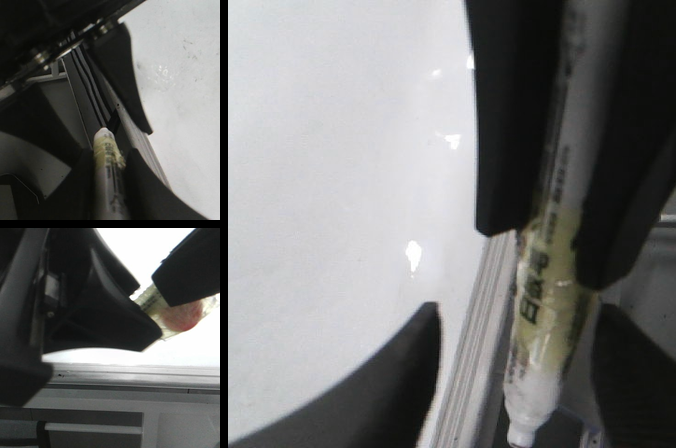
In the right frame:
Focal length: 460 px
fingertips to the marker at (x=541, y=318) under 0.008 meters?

no

